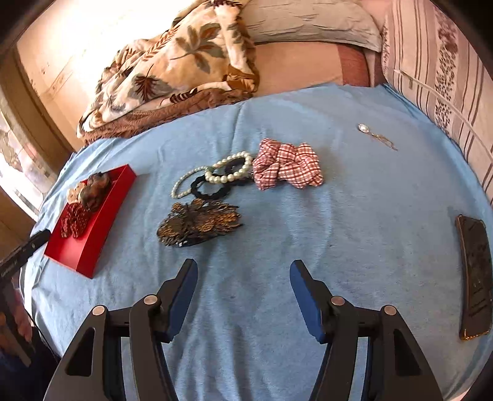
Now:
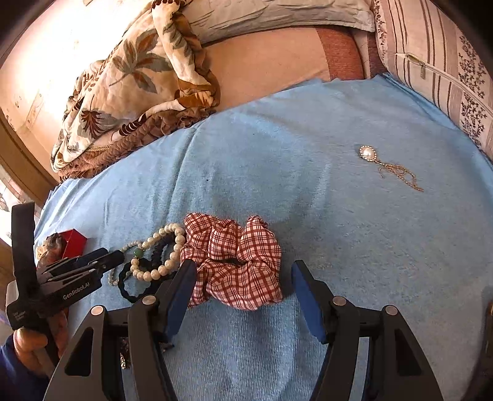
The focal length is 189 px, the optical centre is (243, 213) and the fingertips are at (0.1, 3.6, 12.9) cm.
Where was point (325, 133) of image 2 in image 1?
[339, 116]
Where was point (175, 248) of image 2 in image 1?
[246, 163]
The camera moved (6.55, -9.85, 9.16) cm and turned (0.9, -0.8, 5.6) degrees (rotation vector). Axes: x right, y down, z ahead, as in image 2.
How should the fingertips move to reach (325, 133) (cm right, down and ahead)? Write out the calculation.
Match in image 1: (339, 116)
Lens distortion: too large to triangulate
Estimated depth ≈ 19.9 cm
Right of the camera ≈ 10.0 cm
Down from the camera ≈ -9.7 cm
Offset = (right, down, depth) - fingertips = (10.0, -9.7, 19.9) - (0.1, 3.6, 12.9) = (9.9, -13.3, 7.0) cm
Would the fingertips close on that exact spot? no
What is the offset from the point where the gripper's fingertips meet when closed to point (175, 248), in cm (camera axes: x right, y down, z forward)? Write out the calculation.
Match in image 1: (246, 163)
Lens distortion: small
Corrected for the turn = (246, 163) rotated by (-0.9, 0.8, -5.6) degrees = (244, 166)
Parallax in y = 166 - 248 = -82 px
Pixels from centre = 166 - 213 = -47 px
Depth = (focal length × move down - pixels from centre × move ahead) / parallax = (189 × (-9.85) - (-47) × 9.16) / (-82) = (-1861.65 - (-430.52)) / (-82) = -1431.13 / (-82) = 17.5 cm
Right of the camera ≈ -6.6 cm
Down from the camera ≈ 3.4 cm
Offset = (right, down, depth) - fingertips = (-6.6, 3.4, 17.5) - (0.1, 3.6, 12.9) = (-6.7, -0.2, 4.6) cm
Would the fingertips close on that exact spot? no
